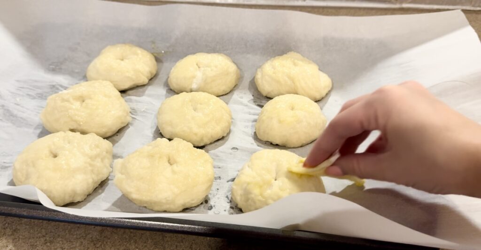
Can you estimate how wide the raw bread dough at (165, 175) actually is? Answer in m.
The width across the raw bread dough at (165, 175) works out to 0.083 m.
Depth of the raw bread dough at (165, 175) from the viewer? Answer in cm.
The camera sees the raw bread dough at (165, 175) at a depth of 41.8 cm.
